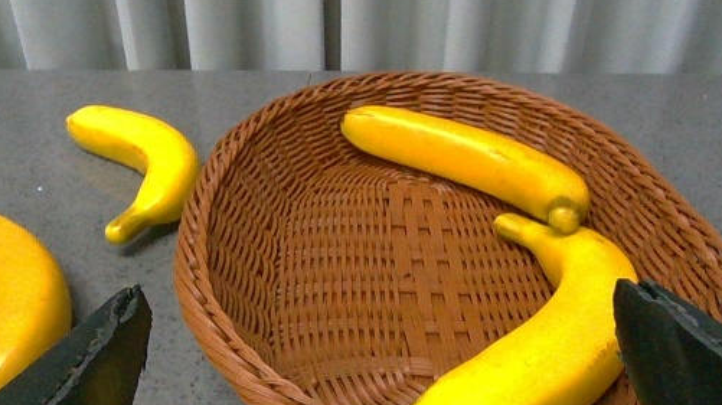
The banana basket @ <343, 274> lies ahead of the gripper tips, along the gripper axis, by eighteen centimetres.
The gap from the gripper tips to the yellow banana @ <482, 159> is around twenty-nine centimetres.
